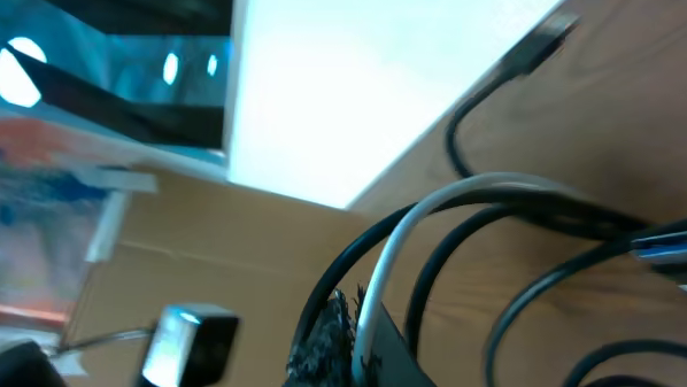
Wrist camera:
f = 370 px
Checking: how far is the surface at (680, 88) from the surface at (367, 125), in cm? 49.1
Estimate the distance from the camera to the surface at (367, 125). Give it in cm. 72.0
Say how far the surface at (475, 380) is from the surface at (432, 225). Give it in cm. 23.5
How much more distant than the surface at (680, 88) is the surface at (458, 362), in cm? 16.8
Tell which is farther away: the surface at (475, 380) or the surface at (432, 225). surface at (432, 225)
